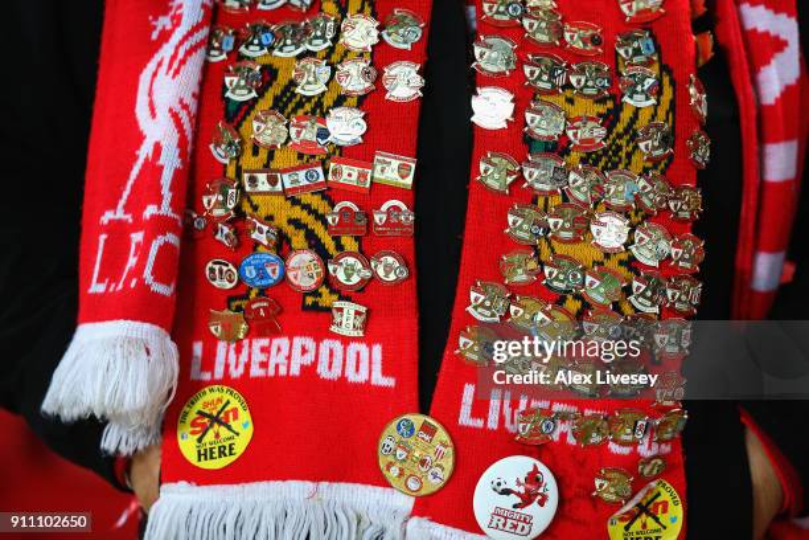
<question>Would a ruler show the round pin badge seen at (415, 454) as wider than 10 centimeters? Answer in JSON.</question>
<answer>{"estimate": false}</answer>
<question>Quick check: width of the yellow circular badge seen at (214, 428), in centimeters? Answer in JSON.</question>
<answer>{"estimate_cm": 5.8}</answer>
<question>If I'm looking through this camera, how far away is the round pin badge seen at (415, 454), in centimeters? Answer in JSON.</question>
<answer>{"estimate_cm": 80.1}</answer>
